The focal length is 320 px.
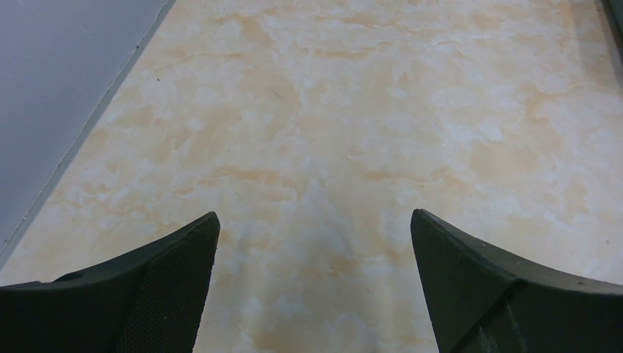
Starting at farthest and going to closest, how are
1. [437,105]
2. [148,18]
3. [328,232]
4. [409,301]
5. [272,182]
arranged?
[148,18]
[437,105]
[272,182]
[328,232]
[409,301]

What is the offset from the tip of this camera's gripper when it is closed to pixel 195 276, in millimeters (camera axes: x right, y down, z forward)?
(-45, 18, -33)

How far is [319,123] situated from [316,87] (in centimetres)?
4.1

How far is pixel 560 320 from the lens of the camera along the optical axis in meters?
0.061

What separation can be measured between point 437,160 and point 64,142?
0.331m

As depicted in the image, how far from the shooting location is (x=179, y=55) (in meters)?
0.311

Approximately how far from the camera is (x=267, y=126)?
10.43 inches

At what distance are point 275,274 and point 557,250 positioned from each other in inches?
7.28

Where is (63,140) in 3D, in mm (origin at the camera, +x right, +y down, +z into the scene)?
(-235, -34, 291)

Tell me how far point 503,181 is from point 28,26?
0.395 m

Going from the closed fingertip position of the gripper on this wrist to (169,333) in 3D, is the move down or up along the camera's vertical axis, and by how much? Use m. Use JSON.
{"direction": "down", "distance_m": 0.028}

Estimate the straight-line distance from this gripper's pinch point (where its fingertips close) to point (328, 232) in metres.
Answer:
0.072

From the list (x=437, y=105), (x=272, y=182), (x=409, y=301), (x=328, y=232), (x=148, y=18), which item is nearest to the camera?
(x=409, y=301)

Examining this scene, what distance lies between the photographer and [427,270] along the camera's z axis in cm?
12.7

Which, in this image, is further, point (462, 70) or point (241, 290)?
point (462, 70)

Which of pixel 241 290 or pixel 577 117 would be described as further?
pixel 577 117

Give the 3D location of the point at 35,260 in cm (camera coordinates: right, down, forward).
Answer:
(-19.5, 5.8, 21.8)

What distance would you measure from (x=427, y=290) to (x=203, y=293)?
90 millimetres

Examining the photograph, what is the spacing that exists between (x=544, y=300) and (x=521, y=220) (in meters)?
0.179

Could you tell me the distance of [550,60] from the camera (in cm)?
28.6

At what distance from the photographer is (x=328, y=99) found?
27.5 cm

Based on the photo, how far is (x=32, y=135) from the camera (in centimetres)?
26.9

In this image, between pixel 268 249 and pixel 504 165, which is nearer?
pixel 268 249

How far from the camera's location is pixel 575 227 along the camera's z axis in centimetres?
21.2

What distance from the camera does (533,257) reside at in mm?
204

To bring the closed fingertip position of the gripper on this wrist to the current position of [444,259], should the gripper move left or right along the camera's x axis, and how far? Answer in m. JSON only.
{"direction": "right", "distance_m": 0.045}

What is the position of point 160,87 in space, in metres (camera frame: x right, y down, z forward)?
(-0.144, -0.083, 0.292)
